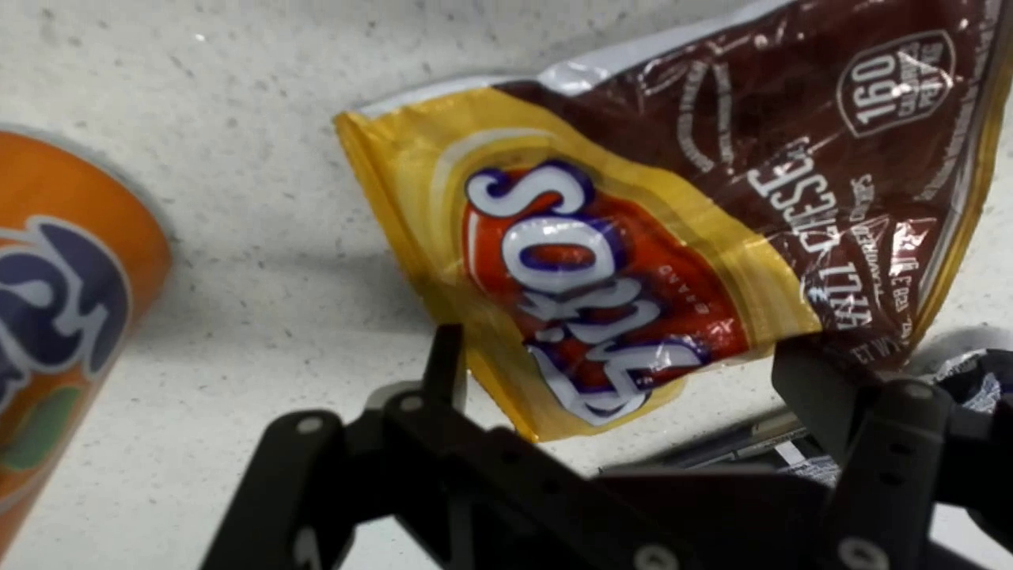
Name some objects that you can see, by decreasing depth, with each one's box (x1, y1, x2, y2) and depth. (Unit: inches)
Fritos chip bag: [336, 0, 1013, 439]; 5.1 in
orange Fanta can: [0, 131, 171, 555]; 4.9 in

